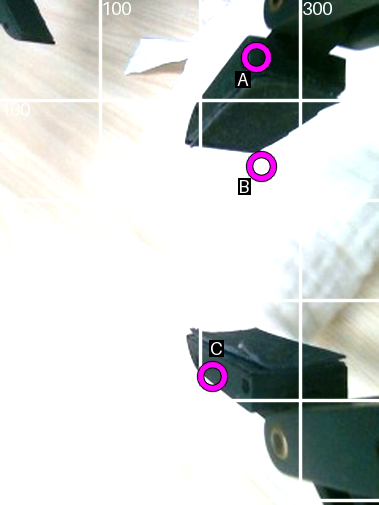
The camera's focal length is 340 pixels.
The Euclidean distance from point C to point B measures 11.9 cm.
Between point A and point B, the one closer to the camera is point A.
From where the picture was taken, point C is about 8.4 cm away.
